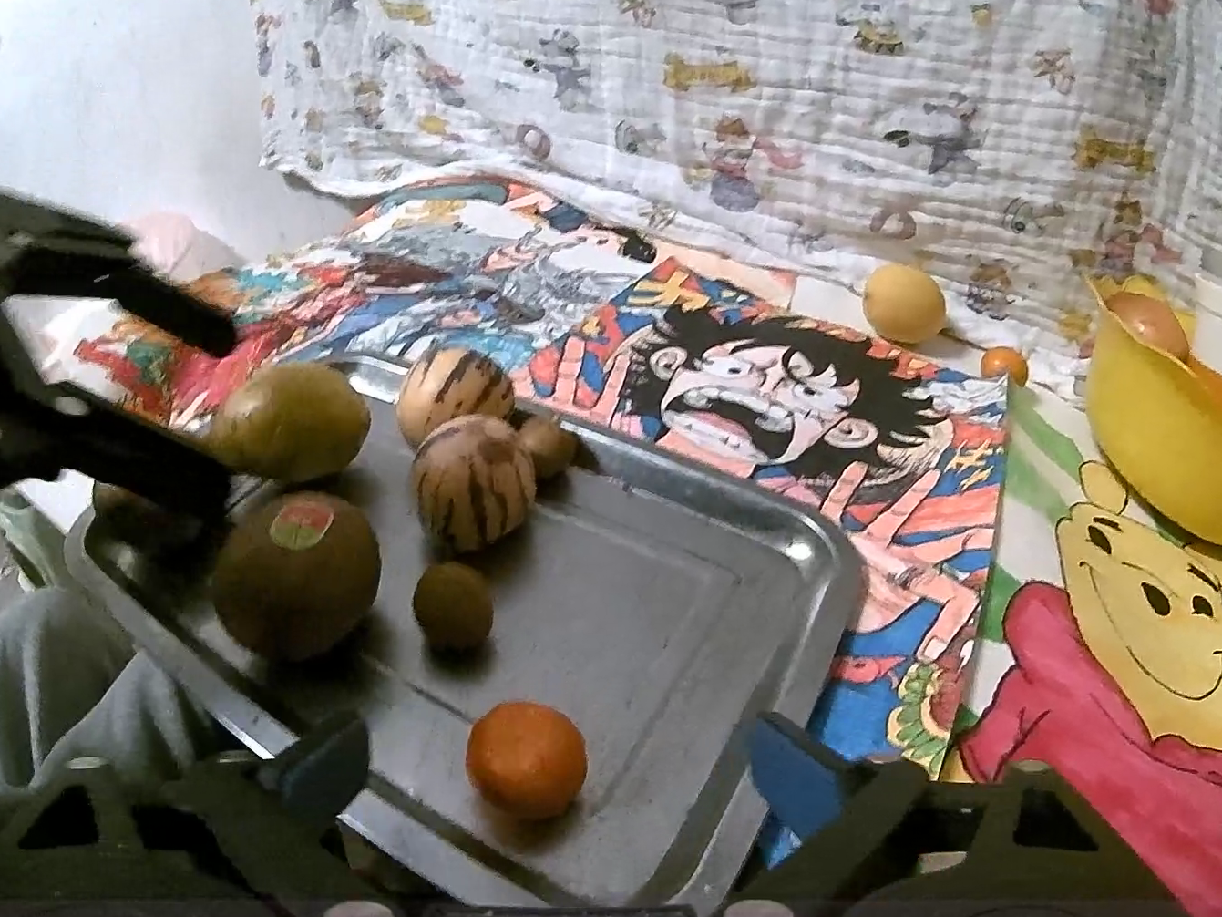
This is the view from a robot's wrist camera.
Tell me how wide the small orange fruit near 524,750 is. -> About 34 millimetres.
Which one is closer up, the printed cloth near 1020,112 or the metal tray near 671,602? -> The metal tray.
